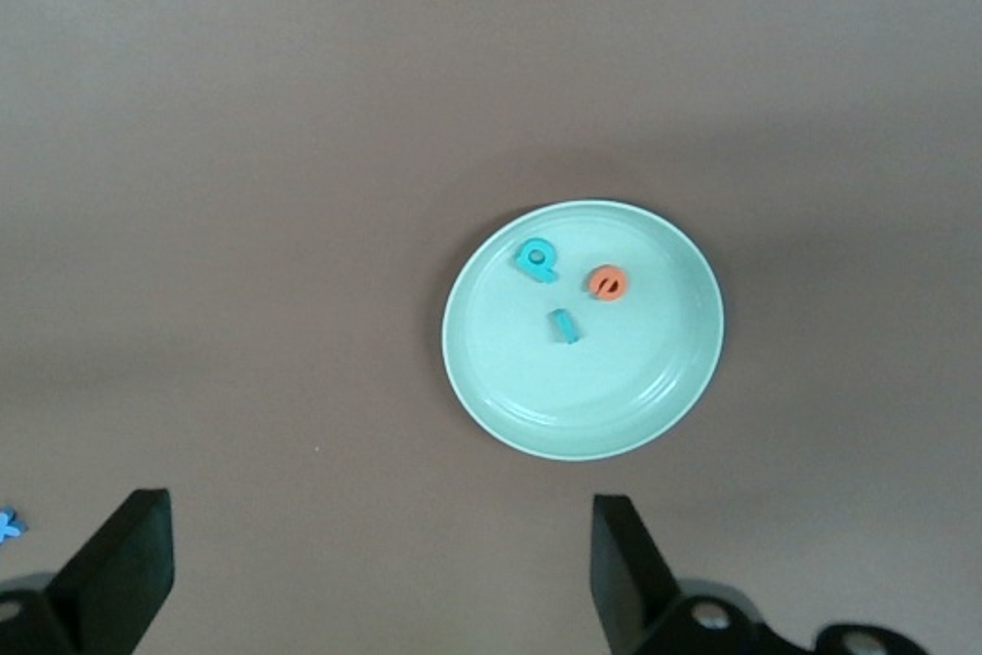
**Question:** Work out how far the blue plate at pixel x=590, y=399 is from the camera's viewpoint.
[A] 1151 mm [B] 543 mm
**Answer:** B

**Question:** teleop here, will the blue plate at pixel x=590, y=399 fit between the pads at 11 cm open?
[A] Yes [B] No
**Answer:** B

